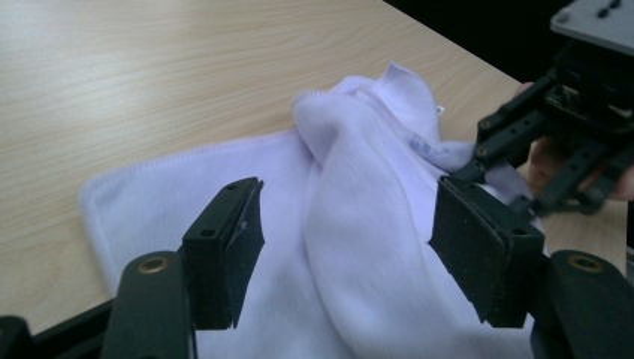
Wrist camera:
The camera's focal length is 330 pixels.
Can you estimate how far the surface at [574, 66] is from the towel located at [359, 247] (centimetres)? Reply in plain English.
The vector from the towel located at [359, 247] to the surface at [574, 66] has a length of 16.3 cm.
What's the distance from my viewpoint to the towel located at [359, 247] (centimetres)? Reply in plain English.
The towel located at [359, 247] lies at roughly 17.2 cm from the camera.
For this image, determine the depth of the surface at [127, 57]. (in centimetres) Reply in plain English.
Relative to the camera, the surface at [127, 57] sits at a depth of 25.9 cm.
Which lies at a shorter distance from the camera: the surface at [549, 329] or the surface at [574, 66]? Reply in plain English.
The nearer to the camera, of the surface at [549, 329] and the surface at [574, 66], is the surface at [549, 329].
